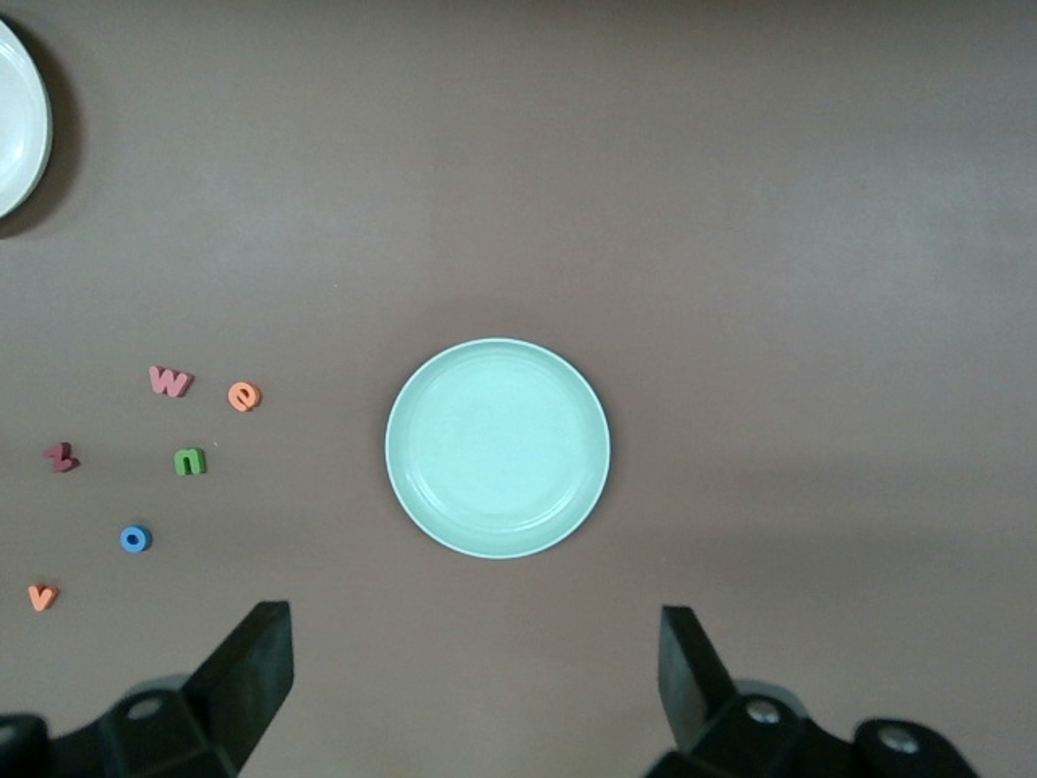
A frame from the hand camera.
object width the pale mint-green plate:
19.8 centimeters
